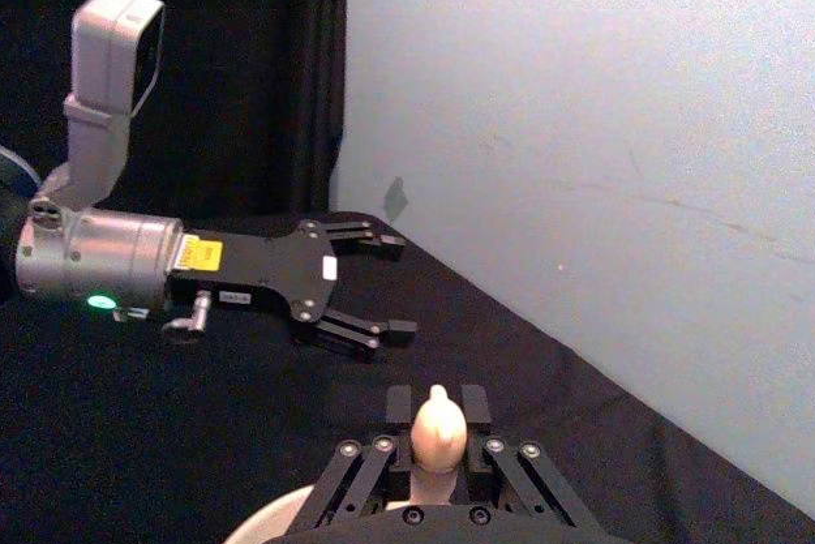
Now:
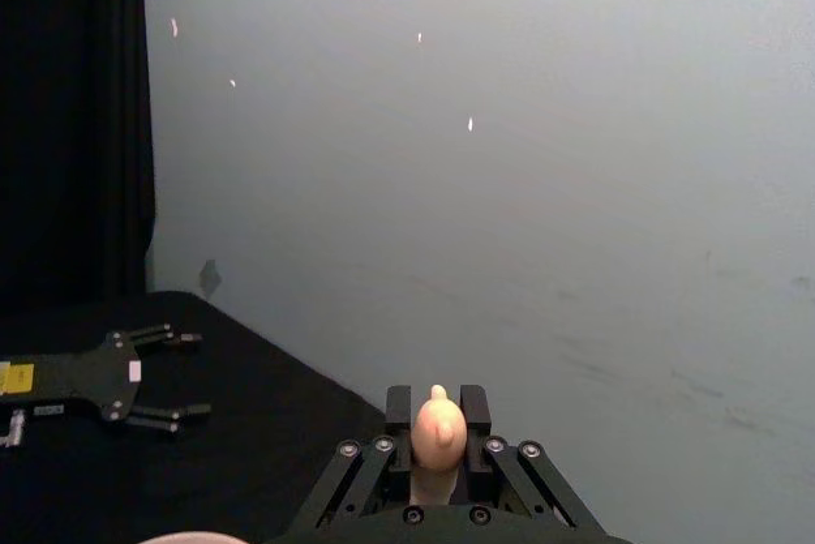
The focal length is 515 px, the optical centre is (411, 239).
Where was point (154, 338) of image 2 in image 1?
[351, 235]
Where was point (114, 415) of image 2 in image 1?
[304, 315]
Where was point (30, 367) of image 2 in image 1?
[218, 245]
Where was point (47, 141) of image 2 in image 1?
[250, 49]
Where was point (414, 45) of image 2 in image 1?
out of view
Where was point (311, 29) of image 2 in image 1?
out of view
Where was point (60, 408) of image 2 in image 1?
[247, 298]
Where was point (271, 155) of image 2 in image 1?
[481, 52]
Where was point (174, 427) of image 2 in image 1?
[373, 342]
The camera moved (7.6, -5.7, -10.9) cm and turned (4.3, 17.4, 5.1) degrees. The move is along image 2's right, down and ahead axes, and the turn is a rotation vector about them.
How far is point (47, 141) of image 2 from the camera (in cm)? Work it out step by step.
Match in image 1: (250, 49)
Lens distortion: small
Without the rotation = (250, 49) rotated by (-4.3, -17.4, -5.1) degrees = (43, 89)
Parallax in y = 89 - 141 = -52 px
Pixels from centre = 89 - 239 = -150 px
Depth = (focal length * move down - pixels from centre * move ahead) / parallax = (515 * (-5.7) - (-150) * (-10.9)) / (-52) = (-2935.5 - 1635) / (-52) = -4570.5 / (-52) = 87.9 cm
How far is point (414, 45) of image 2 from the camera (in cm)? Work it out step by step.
Match in image 1: out of view, so can't triangulate
Depth ~ 55.0 cm
